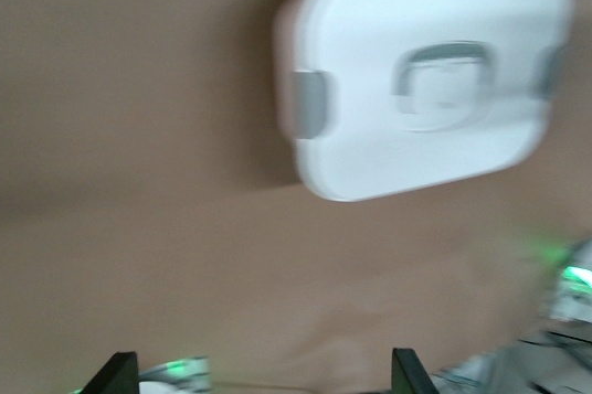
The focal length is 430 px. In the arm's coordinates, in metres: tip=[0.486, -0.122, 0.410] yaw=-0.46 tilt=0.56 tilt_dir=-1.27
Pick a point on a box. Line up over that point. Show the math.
Box: at (435, 163)
Where the gripper would land: (143, 99)
Gap right in the picture: about 0.306 m
Gap up in the picture: about -0.077 m
Picture right, in the arm's axes = (cos(yaw), sin(yaw)) = (cos(-0.46), sin(-0.46)) = (0.896, -0.444)
Picture up, in the arm's axes = (-sin(yaw), cos(yaw)) = (0.444, 0.896)
Move = gap right * picture right + gap up * picture up = 0.306 * (0.896, -0.444) + (-0.077) * (0.444, 0.896) = (0.240, -0.205) m
New position = tip + move = (0.486, -0.122) + (0.240, -0.205) = (0.726, -0.327) m
Length of the move = sqrt(0.240^2 + (-0.205)^2) = 0.316 m
Already lined up (within 0.02 m)? 0.316 >= 0.02, so no
